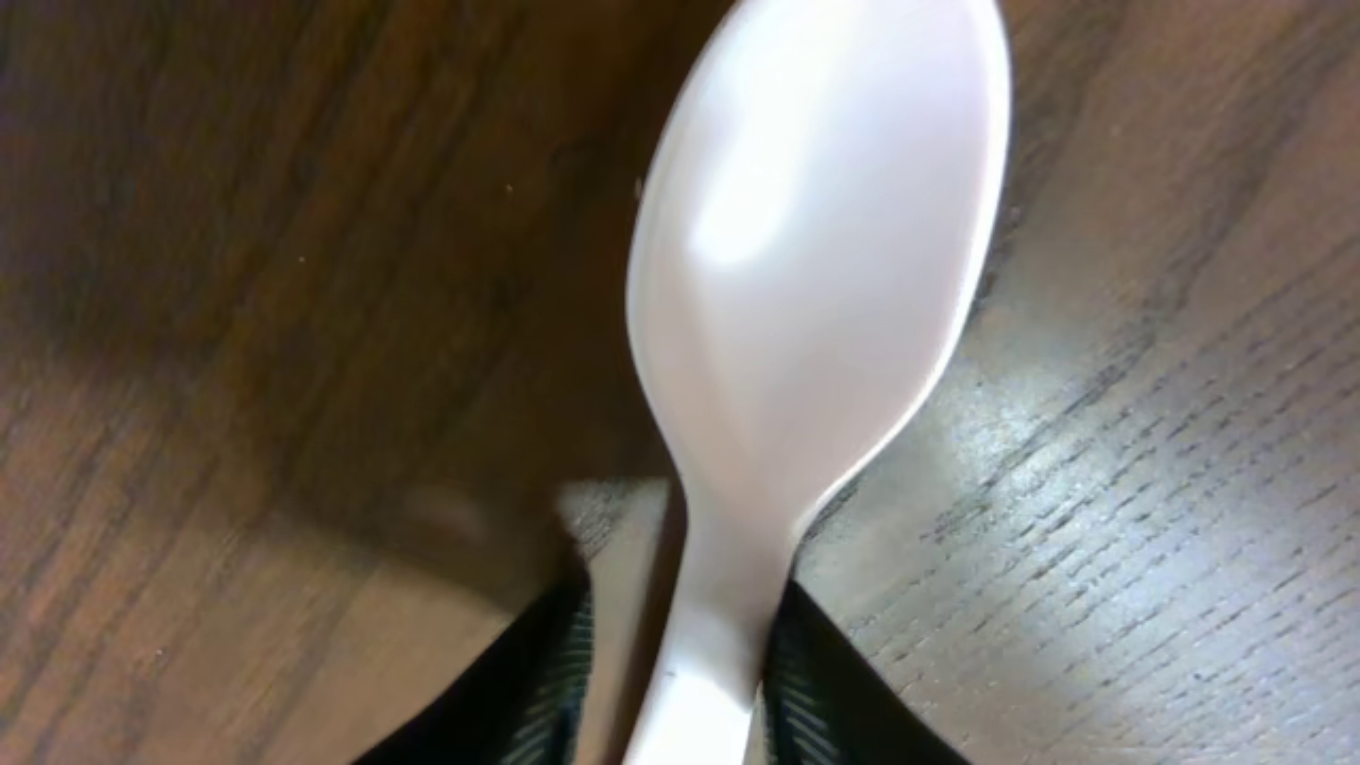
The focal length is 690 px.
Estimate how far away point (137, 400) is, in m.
0.081
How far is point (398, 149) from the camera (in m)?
0.069
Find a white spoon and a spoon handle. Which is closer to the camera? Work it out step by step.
White spoon: pixel (823, 181), depth ≈ 6.9 cm
Spoon handle: pixel (691, 729), depth ≈ 10.2 cm
Comparison: 6.9 < 10.2
Closer: white spoon
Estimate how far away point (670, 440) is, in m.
0.081
